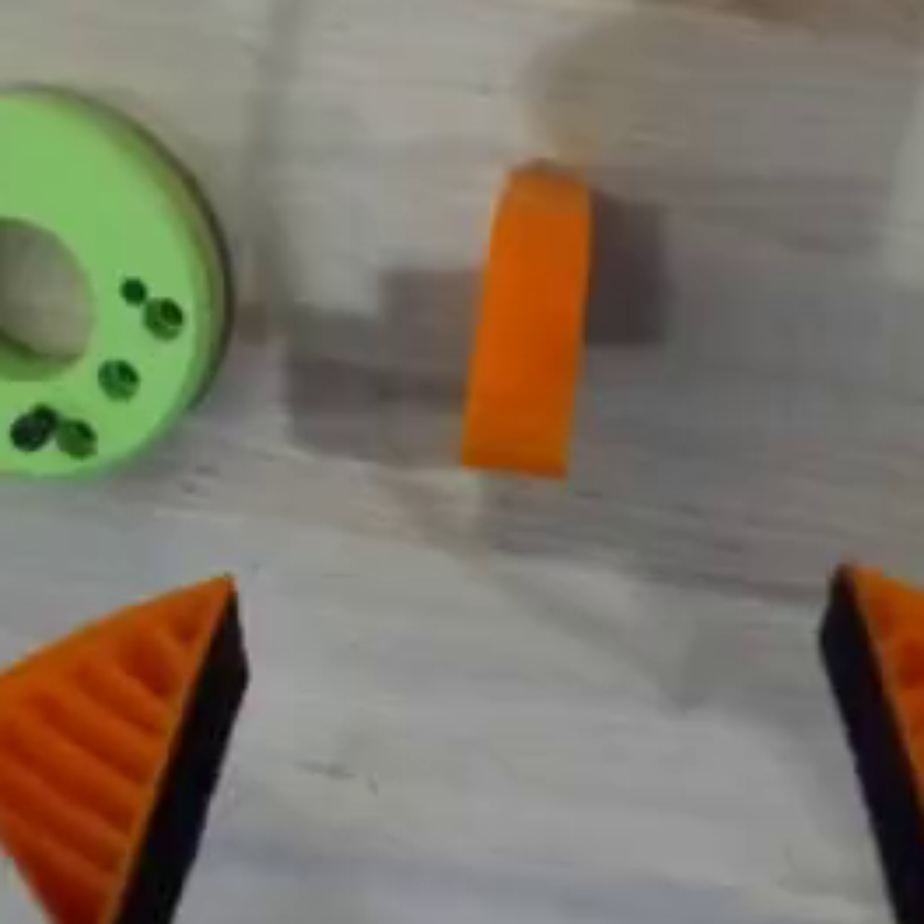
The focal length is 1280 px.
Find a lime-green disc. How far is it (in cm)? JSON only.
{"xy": [36, 159], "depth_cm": 28.1}
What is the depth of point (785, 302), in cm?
30.5
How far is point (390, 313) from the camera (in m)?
0.31
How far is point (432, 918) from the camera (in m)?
0.39
